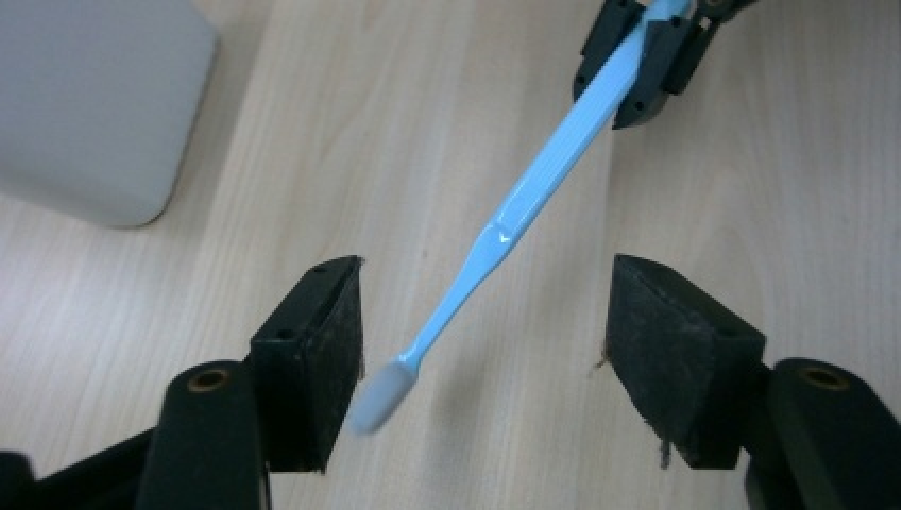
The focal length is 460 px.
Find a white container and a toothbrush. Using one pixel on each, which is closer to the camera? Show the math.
White container: pixel (105, 58), depth ≈ 22.6 cm
Toothbrush: pixel (598, 100), depth ≈ 15.9 cm
Compare the depths: 15.9 < 22.6
Closer to the camera: toothbrush
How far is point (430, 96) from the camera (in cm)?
24.3
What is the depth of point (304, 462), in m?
0.072
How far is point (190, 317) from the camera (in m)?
0.247
